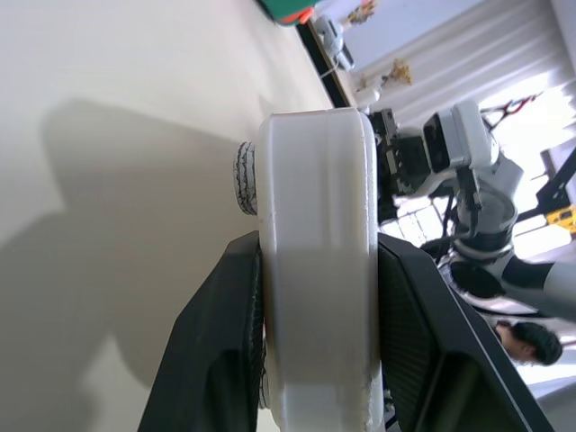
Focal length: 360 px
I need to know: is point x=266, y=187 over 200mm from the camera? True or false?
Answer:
False
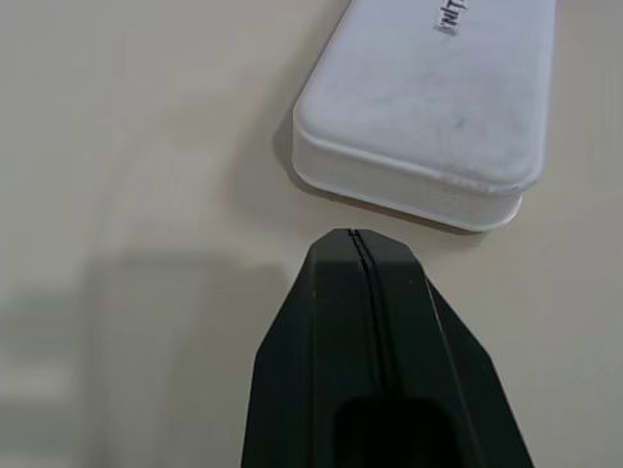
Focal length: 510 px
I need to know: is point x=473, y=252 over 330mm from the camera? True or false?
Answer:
False
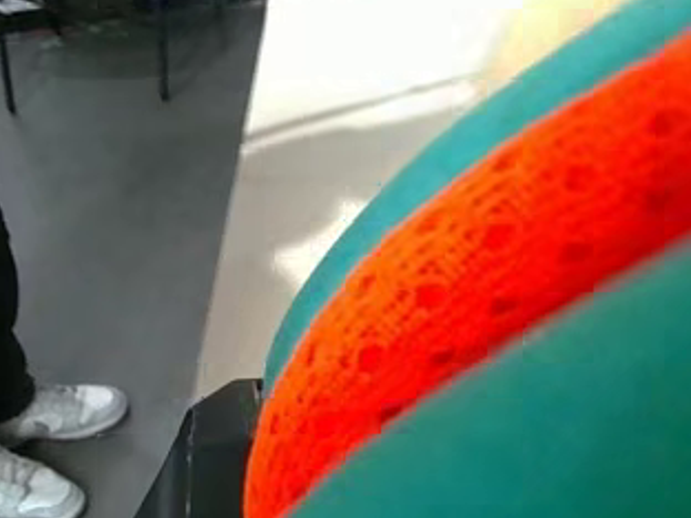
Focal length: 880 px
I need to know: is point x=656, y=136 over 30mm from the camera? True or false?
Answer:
True
